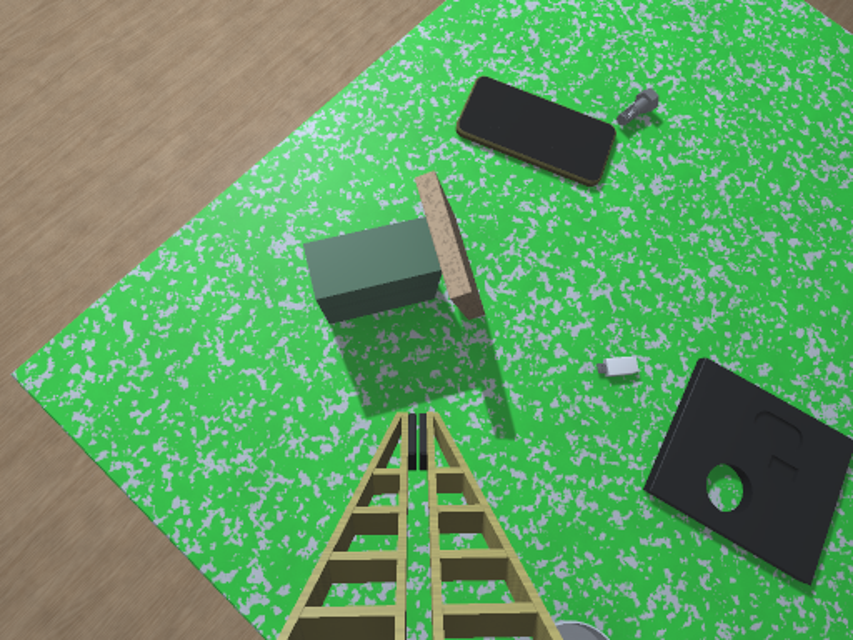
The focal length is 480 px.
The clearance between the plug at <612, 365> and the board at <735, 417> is 4 cm.
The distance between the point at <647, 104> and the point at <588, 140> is 7 cm.
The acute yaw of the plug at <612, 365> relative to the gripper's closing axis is 5°.
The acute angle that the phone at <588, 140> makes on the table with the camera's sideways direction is 22°.
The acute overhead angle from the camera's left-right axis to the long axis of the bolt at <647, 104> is 40°.
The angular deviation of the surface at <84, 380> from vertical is 90°.
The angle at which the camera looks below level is 75°.
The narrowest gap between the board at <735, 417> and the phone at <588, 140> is 18 cm.
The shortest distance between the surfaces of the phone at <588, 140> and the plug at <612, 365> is 16 cm.
